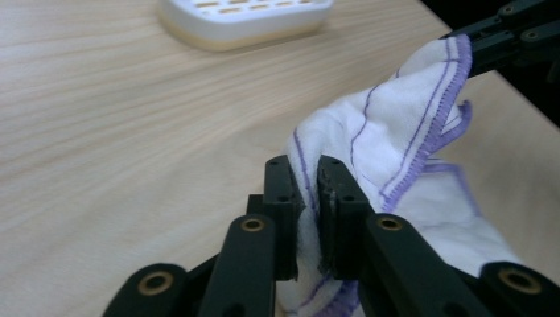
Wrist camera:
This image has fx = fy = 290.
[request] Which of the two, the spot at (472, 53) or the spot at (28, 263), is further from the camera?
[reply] the spot at (472, 53)
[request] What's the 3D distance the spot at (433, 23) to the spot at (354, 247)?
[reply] roughly 18.6 inches
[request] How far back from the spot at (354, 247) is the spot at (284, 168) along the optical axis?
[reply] roughly 0.9 inches
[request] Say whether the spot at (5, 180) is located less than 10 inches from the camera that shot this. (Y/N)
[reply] Y
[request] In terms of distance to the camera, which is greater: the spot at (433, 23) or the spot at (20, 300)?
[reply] the spot at (433, 23)
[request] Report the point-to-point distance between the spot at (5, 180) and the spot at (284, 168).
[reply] roughly 4.6 inches
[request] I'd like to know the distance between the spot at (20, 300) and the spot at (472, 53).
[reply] roughly 9.7 inches
